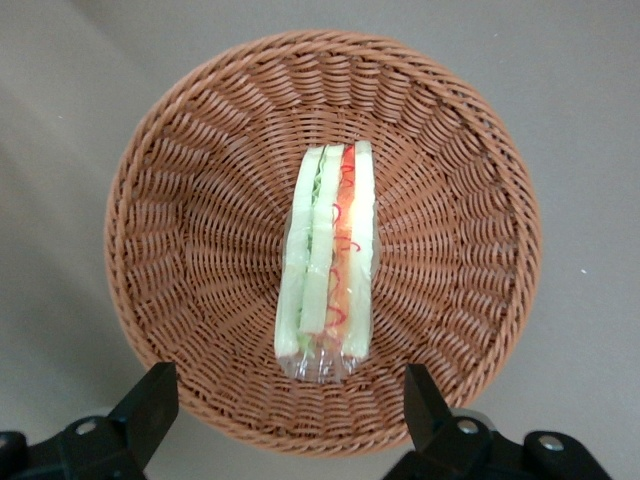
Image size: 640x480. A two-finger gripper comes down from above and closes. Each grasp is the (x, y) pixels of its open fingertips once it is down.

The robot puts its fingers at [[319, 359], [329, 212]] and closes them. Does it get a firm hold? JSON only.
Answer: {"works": false, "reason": "slips"}

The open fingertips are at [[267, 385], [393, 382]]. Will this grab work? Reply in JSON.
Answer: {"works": false, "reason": "misses"}

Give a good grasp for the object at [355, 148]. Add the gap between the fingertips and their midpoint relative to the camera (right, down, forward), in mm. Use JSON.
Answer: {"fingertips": [[249, 291], [401, 285]], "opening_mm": 85, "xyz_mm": [1, 24, 217]}

